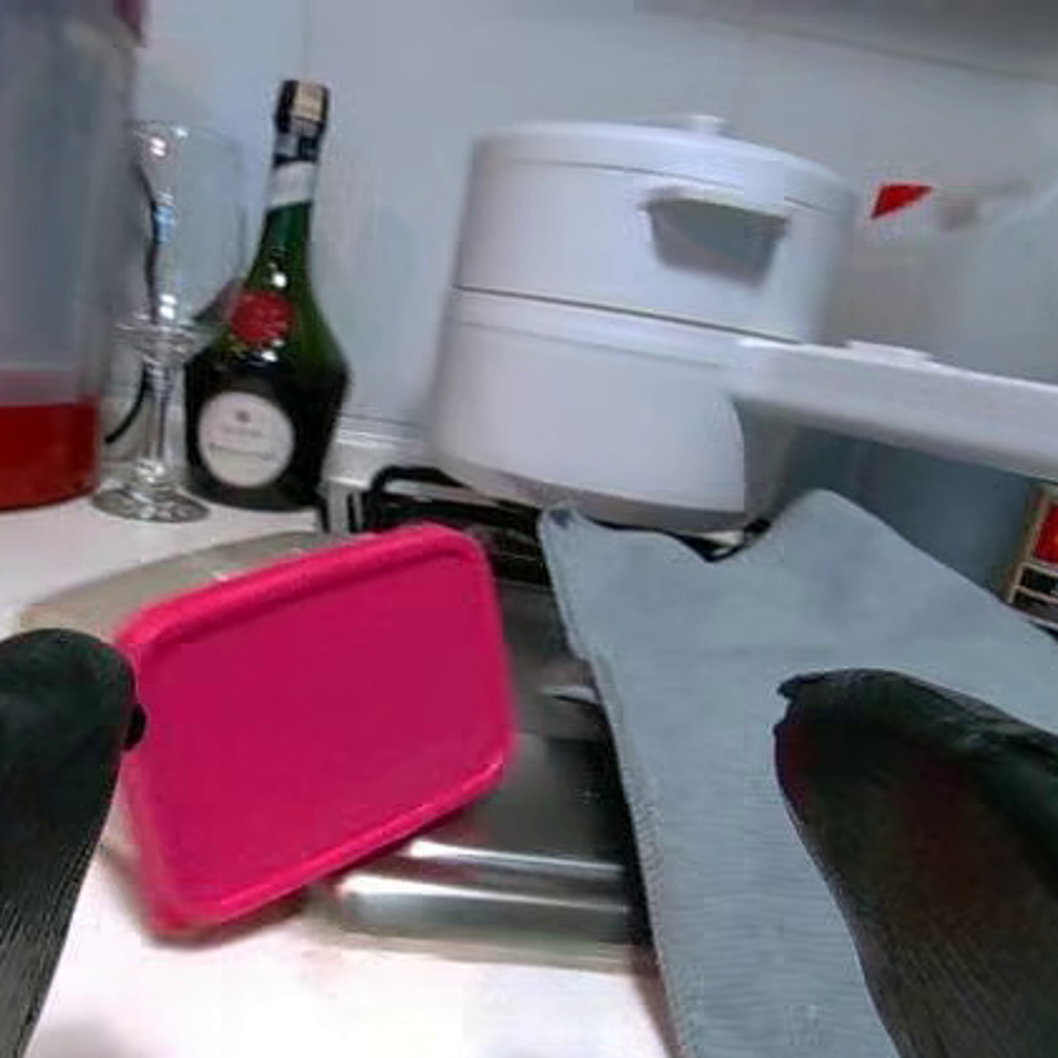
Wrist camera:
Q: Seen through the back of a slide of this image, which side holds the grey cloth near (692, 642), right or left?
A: left
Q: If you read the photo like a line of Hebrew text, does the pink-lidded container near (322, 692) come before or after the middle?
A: after
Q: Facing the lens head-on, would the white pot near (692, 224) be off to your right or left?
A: left
